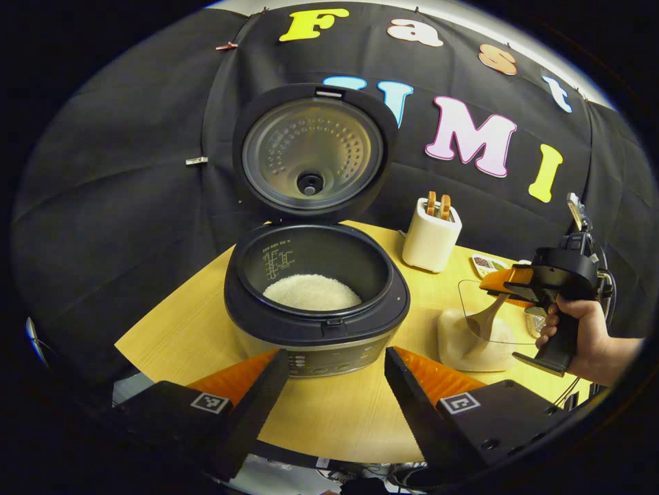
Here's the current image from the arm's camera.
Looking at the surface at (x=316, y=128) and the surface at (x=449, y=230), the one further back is the surface at (x=449, y=230).
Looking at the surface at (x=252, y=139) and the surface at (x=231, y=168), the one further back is the surface at (x=231, y=168).
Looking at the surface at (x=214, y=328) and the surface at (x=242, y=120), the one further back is the surface at (x=214, y=328).
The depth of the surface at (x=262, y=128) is 9.6 in.
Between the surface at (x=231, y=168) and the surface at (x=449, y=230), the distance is 34.5 in.
